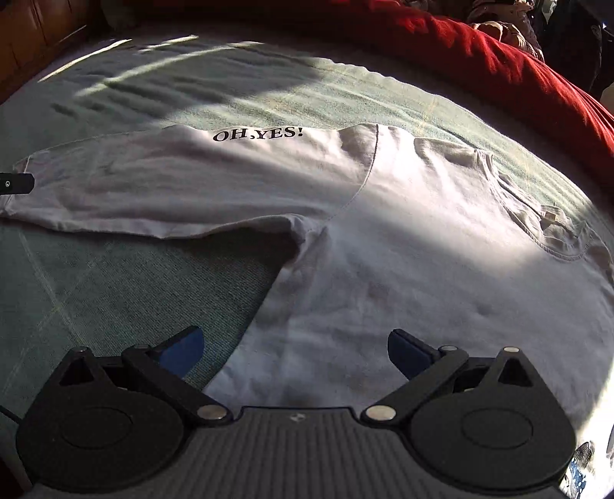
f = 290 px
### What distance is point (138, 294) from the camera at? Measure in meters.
The camera is 0.175 meters from point (138, 294).

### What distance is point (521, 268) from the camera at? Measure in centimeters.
The depth is 19.8 centimeters.

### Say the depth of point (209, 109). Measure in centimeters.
Roughly 27.9 centimeters from the viewpoint.

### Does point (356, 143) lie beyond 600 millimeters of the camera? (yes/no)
No.

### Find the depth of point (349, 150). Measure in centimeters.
It's 24.8 centimeters away.

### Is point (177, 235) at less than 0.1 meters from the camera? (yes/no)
No.

